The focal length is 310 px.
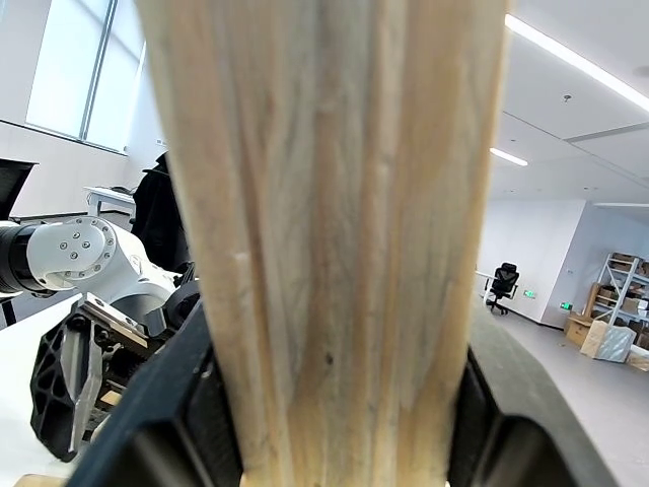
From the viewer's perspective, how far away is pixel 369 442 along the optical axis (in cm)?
6.7

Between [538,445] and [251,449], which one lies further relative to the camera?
[251,449]

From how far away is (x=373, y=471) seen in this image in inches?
2.78

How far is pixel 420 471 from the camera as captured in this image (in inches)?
2.68

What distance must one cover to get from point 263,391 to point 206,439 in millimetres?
12

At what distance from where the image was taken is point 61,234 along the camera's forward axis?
0.888 feet

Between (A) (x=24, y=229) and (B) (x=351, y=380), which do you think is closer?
(B) (x=351, y=380)

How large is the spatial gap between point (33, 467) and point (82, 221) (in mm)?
193

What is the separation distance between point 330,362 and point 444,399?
0.077 ft

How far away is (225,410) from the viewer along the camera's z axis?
0.062 m

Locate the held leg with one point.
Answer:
[331, 232]

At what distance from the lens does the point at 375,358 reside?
6.2cm

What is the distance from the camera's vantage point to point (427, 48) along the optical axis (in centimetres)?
4.6

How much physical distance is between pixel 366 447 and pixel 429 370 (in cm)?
2.4

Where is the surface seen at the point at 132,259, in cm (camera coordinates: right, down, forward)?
(-18.5, 0.1, 27.9)

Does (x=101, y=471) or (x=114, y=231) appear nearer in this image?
(x=101, y=471)

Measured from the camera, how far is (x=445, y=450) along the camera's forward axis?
0.207ft

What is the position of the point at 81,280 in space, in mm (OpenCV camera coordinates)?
(-224, 19, 270)
